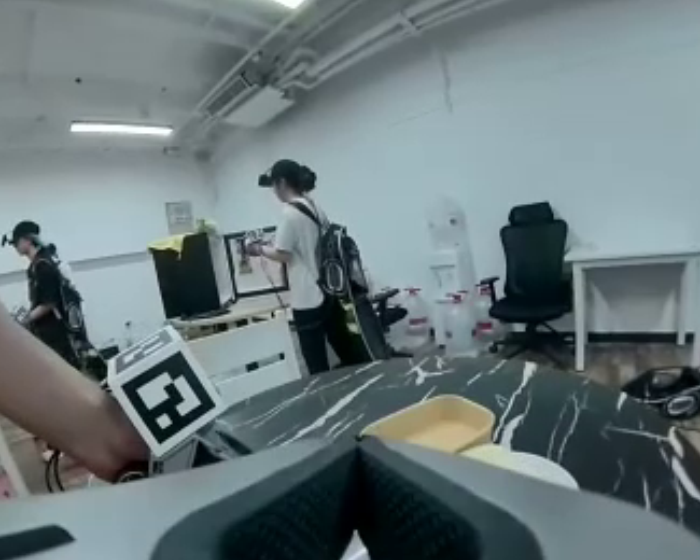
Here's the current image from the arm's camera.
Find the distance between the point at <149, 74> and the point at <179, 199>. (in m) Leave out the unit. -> 2.11
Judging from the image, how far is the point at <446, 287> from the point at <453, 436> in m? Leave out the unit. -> 2.27
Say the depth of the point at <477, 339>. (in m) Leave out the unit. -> 2.36
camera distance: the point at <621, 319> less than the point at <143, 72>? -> Yes
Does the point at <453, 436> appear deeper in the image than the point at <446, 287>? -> No
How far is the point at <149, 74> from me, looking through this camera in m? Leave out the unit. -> 3.14
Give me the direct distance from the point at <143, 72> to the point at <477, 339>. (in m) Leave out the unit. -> 4.47
